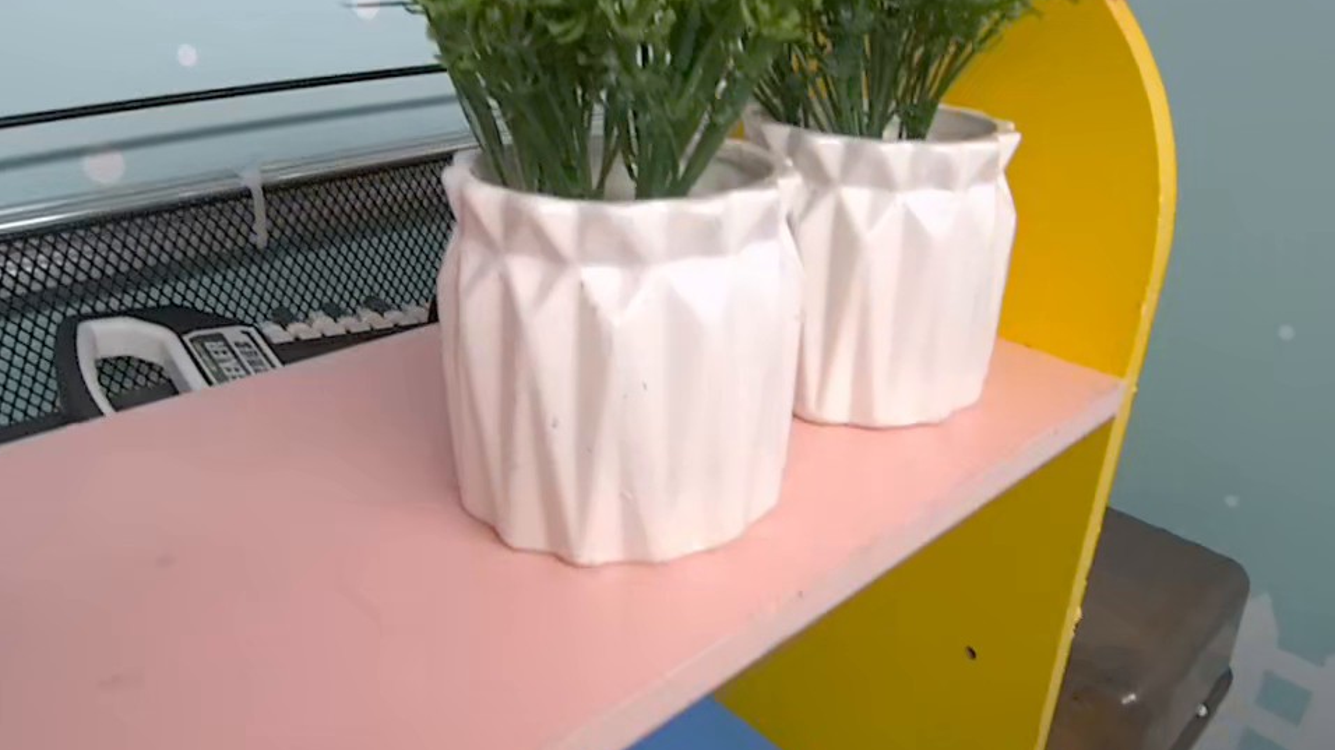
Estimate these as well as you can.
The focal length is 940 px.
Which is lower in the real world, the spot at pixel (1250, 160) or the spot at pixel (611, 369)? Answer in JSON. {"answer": "spot at pixel (1250, 160)"}
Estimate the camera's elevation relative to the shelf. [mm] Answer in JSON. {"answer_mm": 130}
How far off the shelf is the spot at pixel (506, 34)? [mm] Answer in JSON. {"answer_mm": 111}
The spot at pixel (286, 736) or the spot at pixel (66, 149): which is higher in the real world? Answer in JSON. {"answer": "spot at pixel (66, 149)"}
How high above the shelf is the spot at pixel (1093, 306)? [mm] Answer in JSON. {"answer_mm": 20}
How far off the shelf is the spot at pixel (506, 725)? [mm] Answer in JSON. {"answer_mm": 0}
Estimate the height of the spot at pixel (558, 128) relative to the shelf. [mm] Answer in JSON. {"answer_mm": 94}
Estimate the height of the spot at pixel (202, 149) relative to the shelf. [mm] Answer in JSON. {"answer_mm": 32}
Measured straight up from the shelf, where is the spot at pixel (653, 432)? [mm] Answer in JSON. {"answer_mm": 35}
